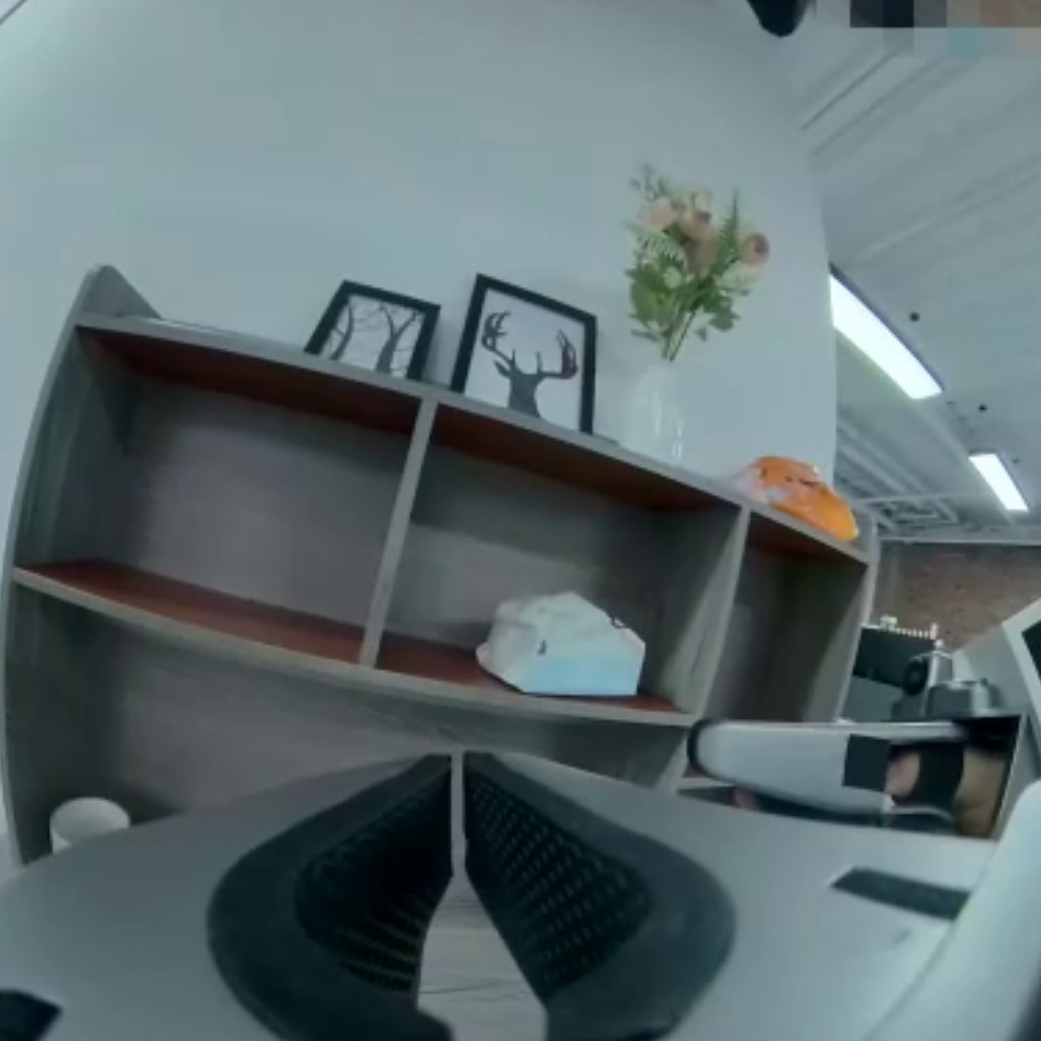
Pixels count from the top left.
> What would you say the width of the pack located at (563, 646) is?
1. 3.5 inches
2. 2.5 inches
1
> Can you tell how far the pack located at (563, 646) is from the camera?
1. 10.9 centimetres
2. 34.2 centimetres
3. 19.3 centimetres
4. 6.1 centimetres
2
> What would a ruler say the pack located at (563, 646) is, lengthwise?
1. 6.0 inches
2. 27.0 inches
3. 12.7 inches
1
